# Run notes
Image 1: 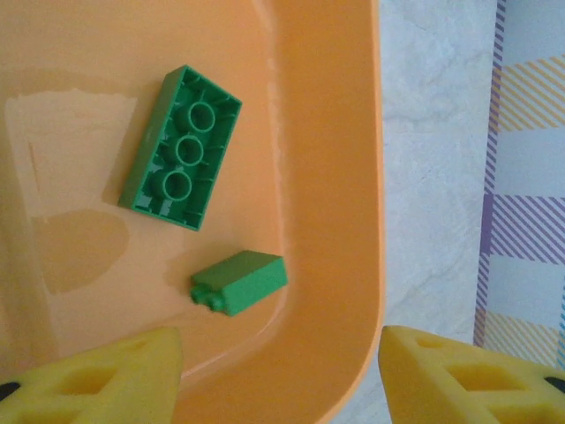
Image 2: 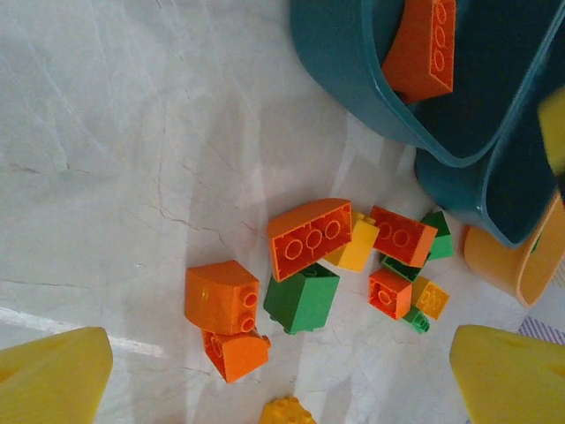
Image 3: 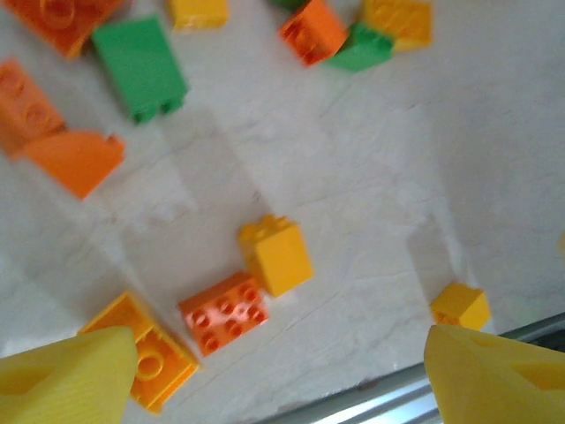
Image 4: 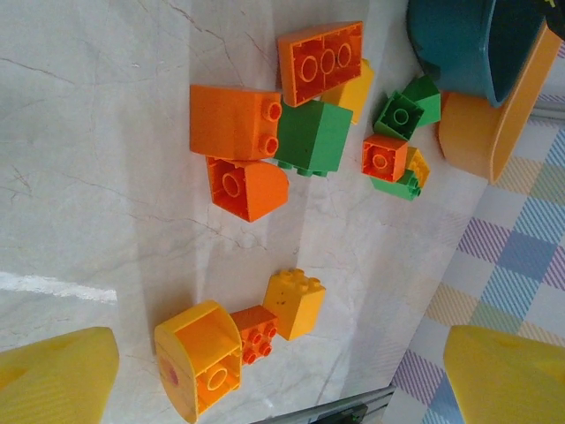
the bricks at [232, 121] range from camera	6.2 in
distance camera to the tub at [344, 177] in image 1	7.4 in
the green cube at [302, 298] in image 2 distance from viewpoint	8.5 in
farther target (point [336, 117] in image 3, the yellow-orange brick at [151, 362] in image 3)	Point [336, 117] in image 3
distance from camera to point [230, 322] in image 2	7.5 in
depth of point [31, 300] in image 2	6.1 in
